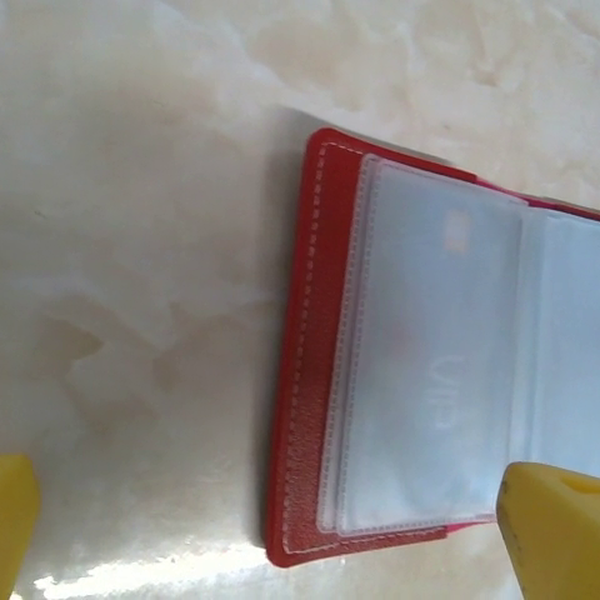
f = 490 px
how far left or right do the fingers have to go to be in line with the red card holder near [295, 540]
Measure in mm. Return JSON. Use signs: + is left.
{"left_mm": -7}

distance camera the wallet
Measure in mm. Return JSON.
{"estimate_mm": 136}

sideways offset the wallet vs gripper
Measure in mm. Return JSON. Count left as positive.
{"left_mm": -55}

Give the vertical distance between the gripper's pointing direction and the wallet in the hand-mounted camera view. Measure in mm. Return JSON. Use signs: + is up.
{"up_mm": 4}

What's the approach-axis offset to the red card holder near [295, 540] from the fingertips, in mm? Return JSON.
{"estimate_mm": 11}

